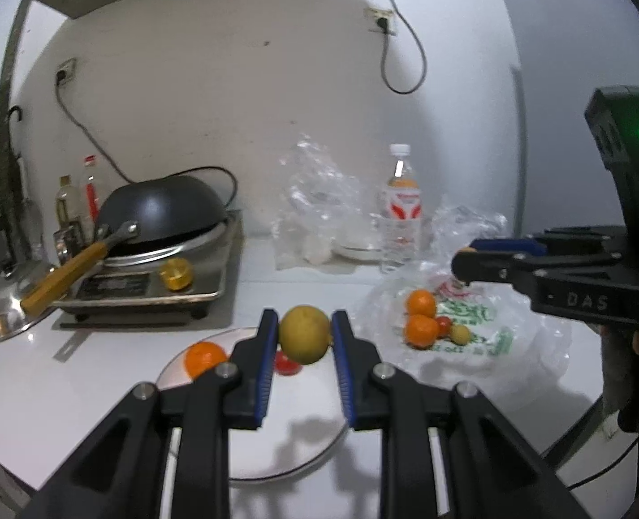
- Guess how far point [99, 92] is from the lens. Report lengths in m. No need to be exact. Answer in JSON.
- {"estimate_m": 0.49}
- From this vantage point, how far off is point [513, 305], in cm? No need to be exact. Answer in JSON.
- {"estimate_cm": 31}
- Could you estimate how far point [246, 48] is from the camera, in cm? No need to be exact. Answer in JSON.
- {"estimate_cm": 55}
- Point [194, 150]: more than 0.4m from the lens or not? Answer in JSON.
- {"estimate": true}
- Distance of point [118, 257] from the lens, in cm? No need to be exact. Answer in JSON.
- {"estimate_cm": 34}
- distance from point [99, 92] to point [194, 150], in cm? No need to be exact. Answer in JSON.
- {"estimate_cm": 39}
